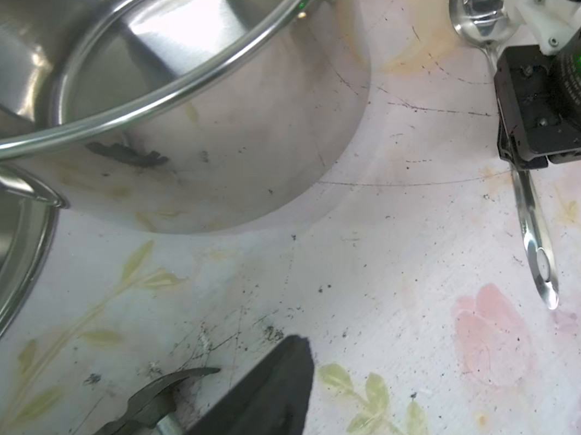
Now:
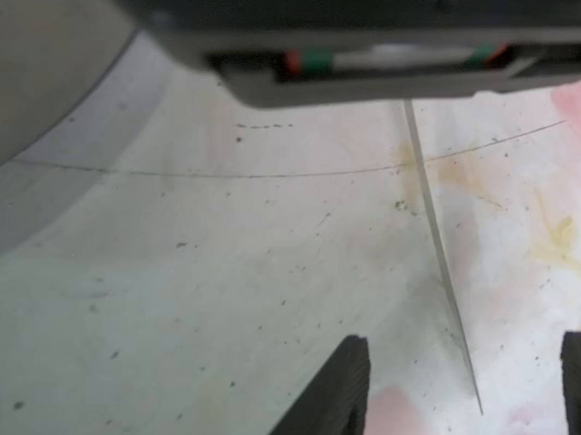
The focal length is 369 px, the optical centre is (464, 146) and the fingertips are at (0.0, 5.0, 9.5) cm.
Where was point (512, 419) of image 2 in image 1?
[552, 302]
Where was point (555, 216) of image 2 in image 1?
[566, 200]
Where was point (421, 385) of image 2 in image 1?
[504, 283]
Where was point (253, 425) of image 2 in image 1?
[427, 299]
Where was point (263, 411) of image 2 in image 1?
[430, 292]
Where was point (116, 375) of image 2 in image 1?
[366, 274]
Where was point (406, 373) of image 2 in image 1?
[496, 277]
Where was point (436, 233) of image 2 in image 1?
[505, 209]
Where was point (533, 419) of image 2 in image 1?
[563, 303]
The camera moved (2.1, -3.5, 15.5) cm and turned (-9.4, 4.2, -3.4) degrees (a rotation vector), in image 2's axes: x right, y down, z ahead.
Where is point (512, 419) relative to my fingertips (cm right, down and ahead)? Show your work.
Same point in image 1: (552, 302)
Lens distortion: small
Without the rotation = (552, 302) rotated by (9.4, -4.2, 3.4) degrees = (513, 237)
Parallax in y = 237 - 419 = -182 px
Pixels from centre = 237 - 146 = 91 px
Depth = (focal length × move down - pixels from centre × move ahead) / parallax = (369 × (-3.5) - 91 × 15.5) / (-182) = (-1291.5 - 1410.5) / (-182) = -2702 / (-182) = 14.8 cm
Right of the camera ≈ 1.9 cm
Down from the camera ≈ 10.3 cm
From the fingertips = (right, down, depth) - fingertips = (1.9, 10.3, 14.8) - (0.0, 5.0, 9.5) = (1.9, 5.3, 5.3) cm
If I closed now, would that point be between the fingertips? no
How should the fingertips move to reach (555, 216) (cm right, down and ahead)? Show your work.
Same point in image 1: (566, 200)
Lens distortion: small
Without the rotation = (566, 200) rotated by (9.4, -4.2, 3.4) degrees = (535, 144)
Parallax in y = 144 - 216 = -72 px
Pixels from centre = 144 - 146 = -2 px
Depth = (focal length × move down - pixels from centre × move ahead) / parallax = (369 × (-3.5) - (-2) × 15.5) / (-72) = (-1291.5 - (-31)) / (-72) = -1260.5 / (-72) = 17.5 cm
Right of the camera ≈ 4.3 cm
Down from the camera ≈ 3.1 cm
From the fingertips = (right, down, depth) - fingertips = (4.3, 3.1, 17.5) - (0.0, 5.0, 9.5) = (4.3, -1.9, 8.0) cm
If I closed now, would that point be between the fingertips? no
